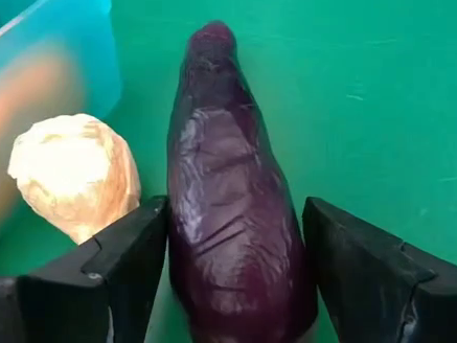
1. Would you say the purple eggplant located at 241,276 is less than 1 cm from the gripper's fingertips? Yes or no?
no
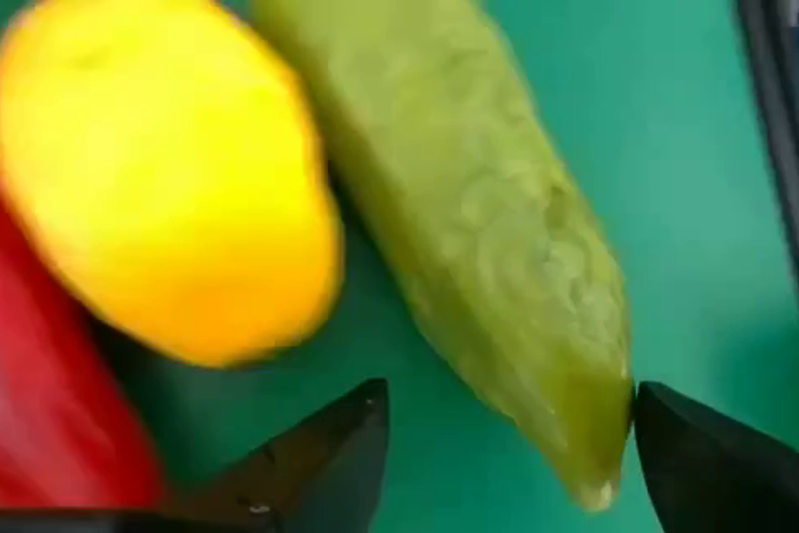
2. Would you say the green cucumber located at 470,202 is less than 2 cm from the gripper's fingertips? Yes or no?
no
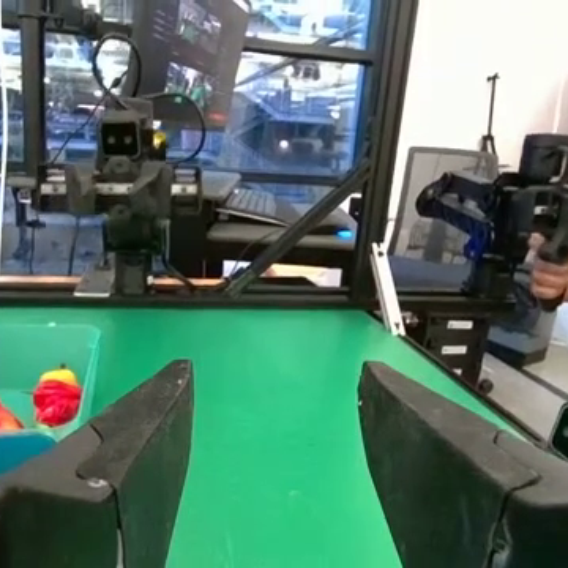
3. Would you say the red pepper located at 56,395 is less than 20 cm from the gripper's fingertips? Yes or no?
no
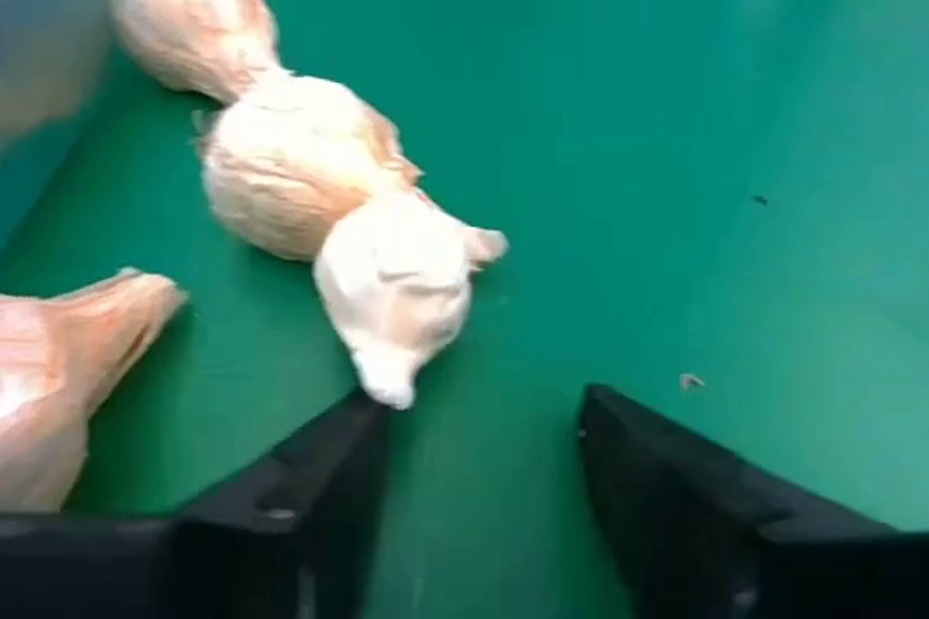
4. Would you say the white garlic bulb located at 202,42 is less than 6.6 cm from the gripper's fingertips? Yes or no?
no
